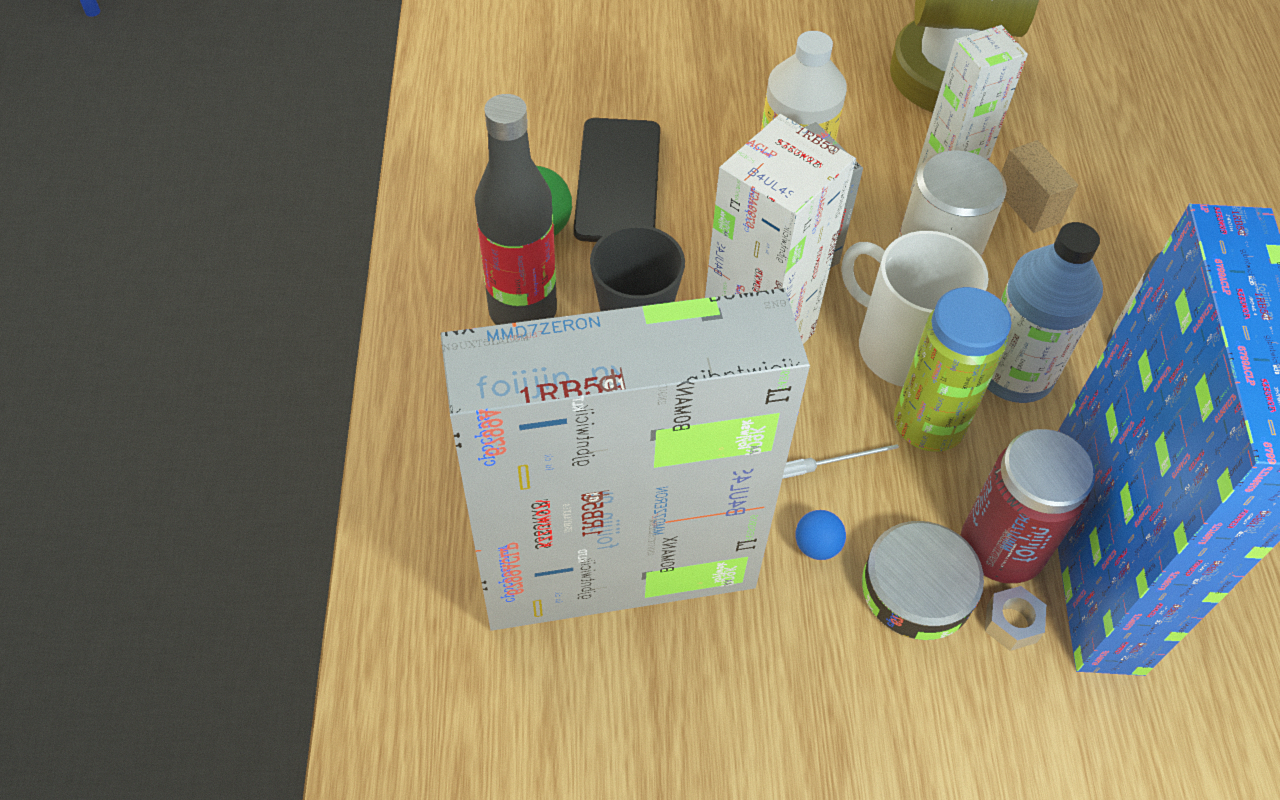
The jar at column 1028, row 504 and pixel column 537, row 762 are 38 centimetres apart.
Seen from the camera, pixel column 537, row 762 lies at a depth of 86 centimetres.
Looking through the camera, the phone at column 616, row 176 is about 116 centimetres away.
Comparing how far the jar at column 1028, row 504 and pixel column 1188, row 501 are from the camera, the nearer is pixel column 1188, row 501.
